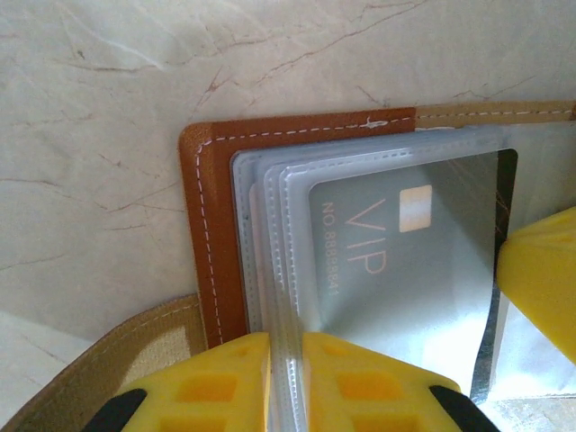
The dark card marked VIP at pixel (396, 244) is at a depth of 9 centimetres.
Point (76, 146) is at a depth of 7 centimetres.
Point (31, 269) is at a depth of 8 centimetres.
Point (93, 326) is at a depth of 9 centimetres.
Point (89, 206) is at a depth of 8 centimetres.
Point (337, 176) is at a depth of 8 centimetres.
